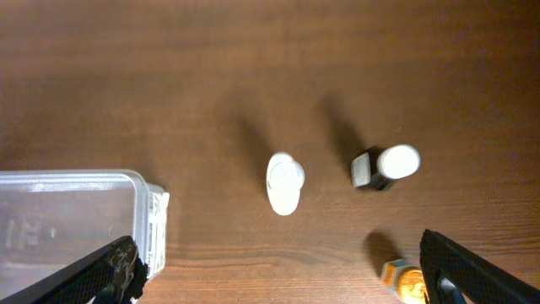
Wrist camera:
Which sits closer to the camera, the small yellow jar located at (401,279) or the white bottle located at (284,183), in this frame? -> The white bottle.
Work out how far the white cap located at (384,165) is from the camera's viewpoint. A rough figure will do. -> Around 26 centimetres.
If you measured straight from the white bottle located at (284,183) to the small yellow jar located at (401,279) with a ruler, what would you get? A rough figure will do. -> Around 18 centimetres.
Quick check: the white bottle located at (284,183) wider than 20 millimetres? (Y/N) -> Y.
